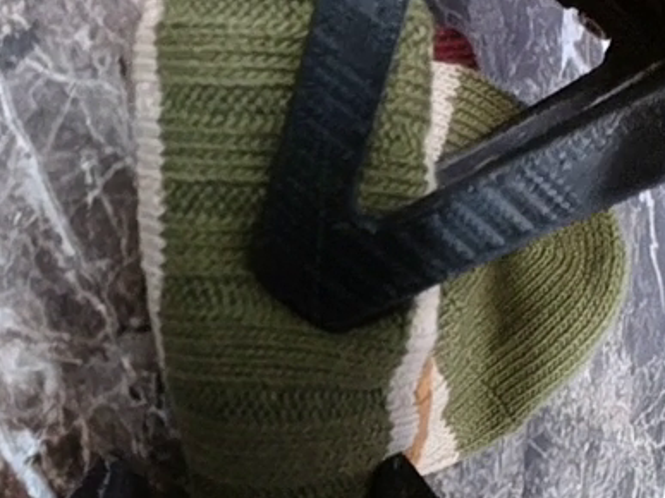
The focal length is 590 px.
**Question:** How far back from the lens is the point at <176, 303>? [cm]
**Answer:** 7

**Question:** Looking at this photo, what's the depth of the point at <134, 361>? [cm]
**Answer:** 9

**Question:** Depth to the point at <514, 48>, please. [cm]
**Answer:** 13

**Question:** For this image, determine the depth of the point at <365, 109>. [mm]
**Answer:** 63

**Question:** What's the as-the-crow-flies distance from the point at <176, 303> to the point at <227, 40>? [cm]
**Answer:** 3

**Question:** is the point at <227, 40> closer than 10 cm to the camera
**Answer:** yes

